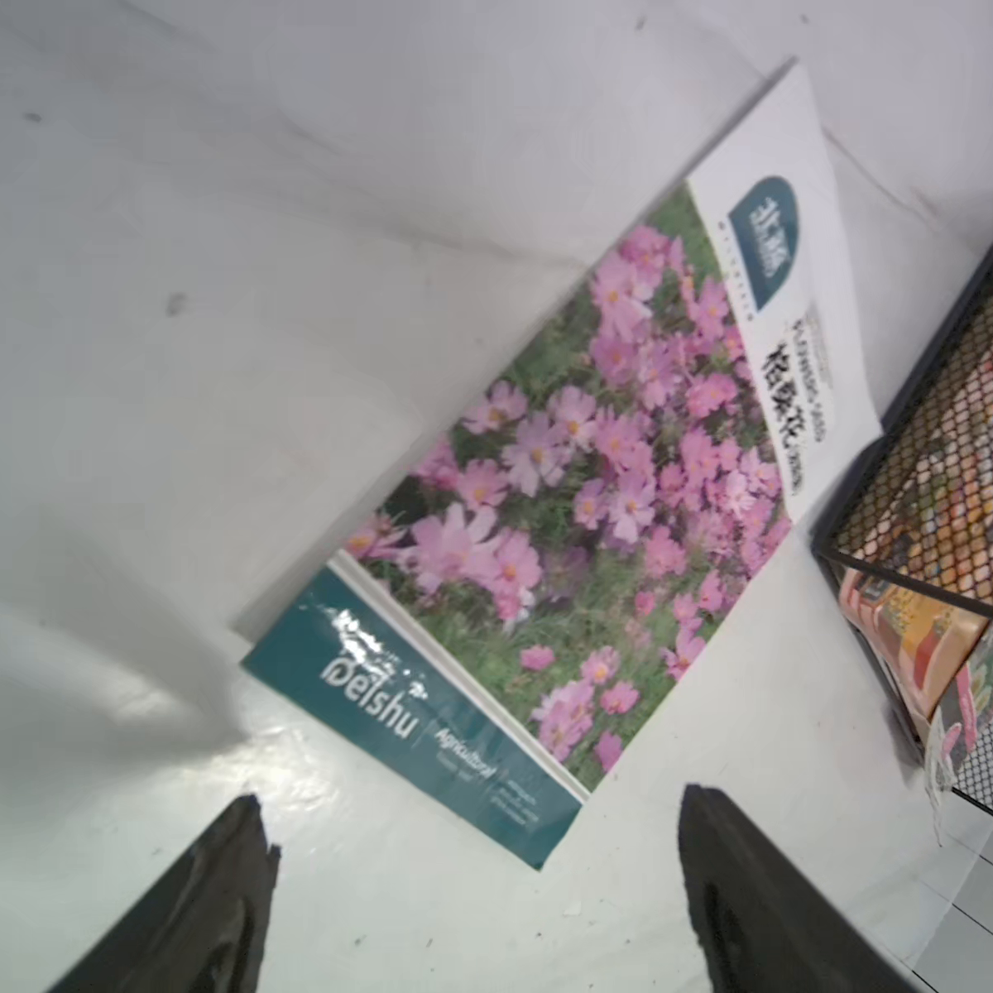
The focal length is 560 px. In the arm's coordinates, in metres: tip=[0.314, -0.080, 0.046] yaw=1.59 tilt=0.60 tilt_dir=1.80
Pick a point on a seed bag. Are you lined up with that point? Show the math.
Seed bag: at (588, 481)
Where the gripper would land, going straight down: (373, 708)
Offset right in the image ≈ 0.058 m
Offset up in the image ≈ 0.037 m
Image right, in the arm's axes = (cos(yaw), sin(yaw)) = (cos(1.59), sin(1.59)) = (-0.019, 1.000)
Image up, in the arm's axes = (-sin(yaw), cos(yaw)) = (-1.000, -0.019)
Move = offset right * image right + offset up * image up = 0.058 * (-0.019, 1.000) + 0.037 * (-1.000, -0.019) = (-0.038, 0.057) m
New position = tip + move = (0.314, -0.080) + (-0.038, 0.057) = (0.276, -0.023) m
Distance to move = sqrt((-0.038)^2 + 0.057^2) = 0.069 m
Lined up (within 0.02 m)? 0.069 >= 0.02, so no
